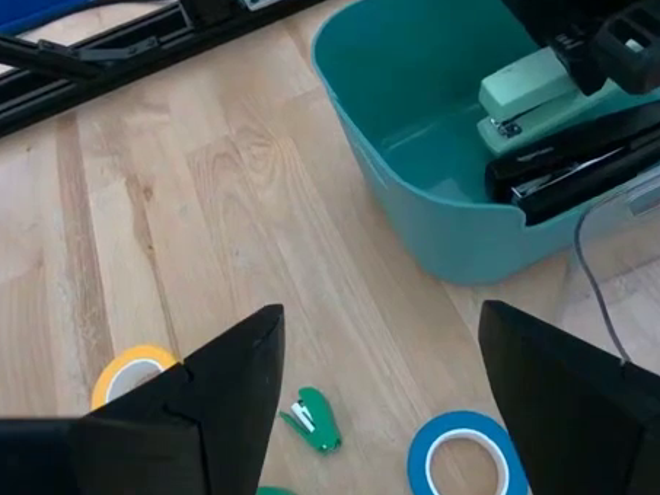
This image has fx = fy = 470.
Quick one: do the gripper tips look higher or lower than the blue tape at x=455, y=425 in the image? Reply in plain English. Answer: In the image, the gripper tips appear higher than the blue tape at x=455, y=425.
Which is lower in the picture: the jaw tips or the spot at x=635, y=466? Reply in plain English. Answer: In the picture, the spot at x=635, y=466 appears lower than the jaw tips.
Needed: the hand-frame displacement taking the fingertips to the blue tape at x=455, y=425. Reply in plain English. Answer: Travel 5.5 centimeters right, 13.3 centimeters down and 11.4 centimeters forward.
